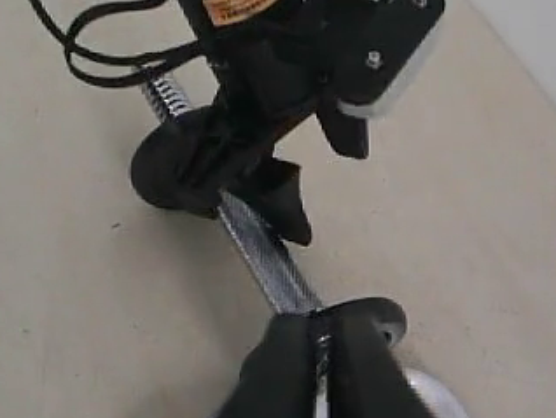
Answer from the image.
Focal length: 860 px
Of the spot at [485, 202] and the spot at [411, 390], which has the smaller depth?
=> the spot at [411, 390]
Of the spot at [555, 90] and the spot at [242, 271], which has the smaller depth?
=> the spot at [242, 271]
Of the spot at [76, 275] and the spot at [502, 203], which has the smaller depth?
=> the spot at [76, 275]
